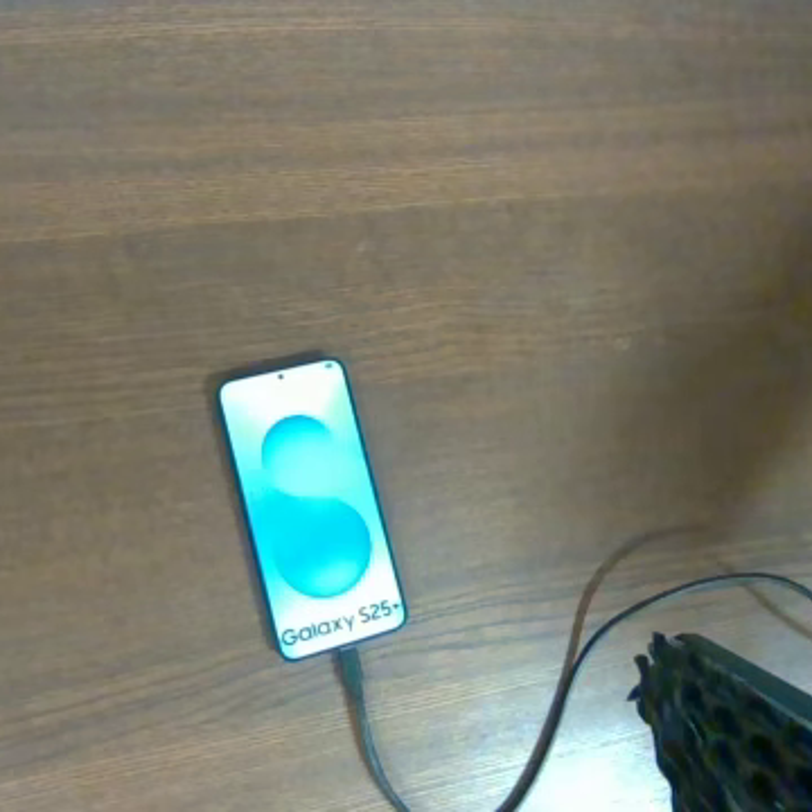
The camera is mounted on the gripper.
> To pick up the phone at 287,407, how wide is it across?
approximately 2.9 inches
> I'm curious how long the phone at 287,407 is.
approximately 6.2 inches
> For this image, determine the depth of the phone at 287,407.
approximately 16.3 inches
